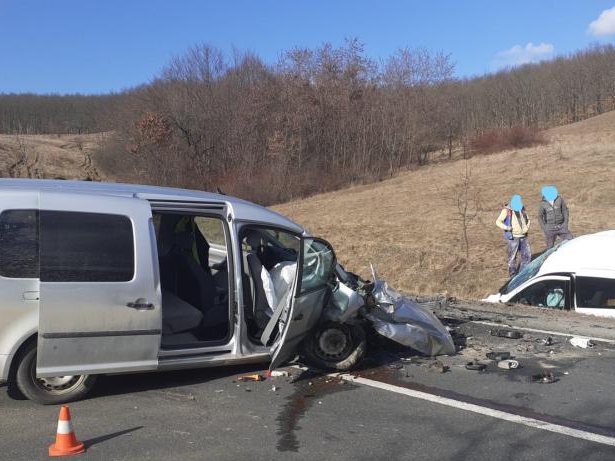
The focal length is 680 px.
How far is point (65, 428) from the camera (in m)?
4.453
